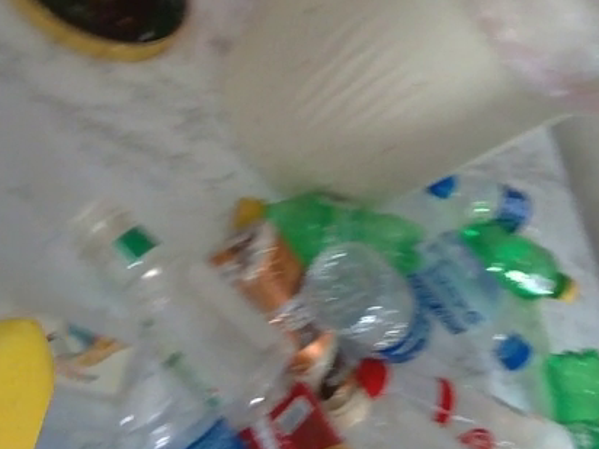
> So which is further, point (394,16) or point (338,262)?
For point (394,16) versus point (338,262), the deeper object is point (338,262).
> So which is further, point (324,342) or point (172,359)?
For point (324,342) versus point (172,359), the deeper object is point (324,342).
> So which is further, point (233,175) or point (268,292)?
For point (233,175) versus point (268,292), the deeper object is point (233,175).
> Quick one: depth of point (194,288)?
In camera coordinates, point (194,288) has a depth of 36.4 cm.
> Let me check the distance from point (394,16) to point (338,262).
Straight-line distance, point (394,16) to point (338,262): 16.4 cm.
